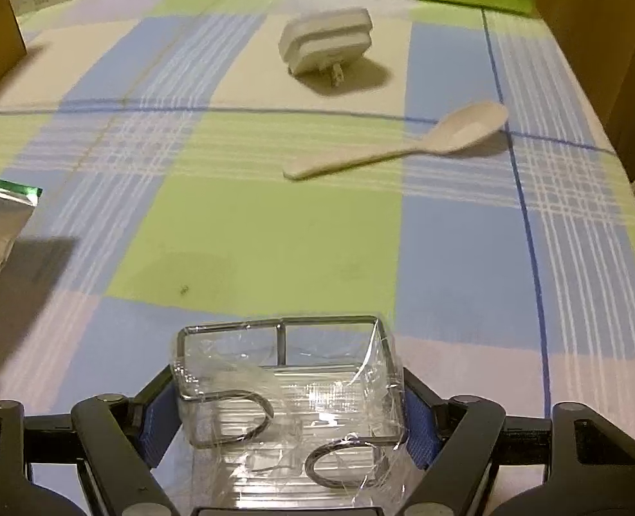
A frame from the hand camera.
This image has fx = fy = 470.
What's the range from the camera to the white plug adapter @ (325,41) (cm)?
31 centimetres
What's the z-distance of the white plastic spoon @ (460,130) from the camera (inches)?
12 inches
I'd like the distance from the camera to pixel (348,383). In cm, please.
13 centimetres
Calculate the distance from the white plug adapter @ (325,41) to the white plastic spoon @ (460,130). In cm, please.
11 centimetres
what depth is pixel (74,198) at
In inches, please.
11 inches
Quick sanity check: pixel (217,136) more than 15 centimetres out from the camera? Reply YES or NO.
YES
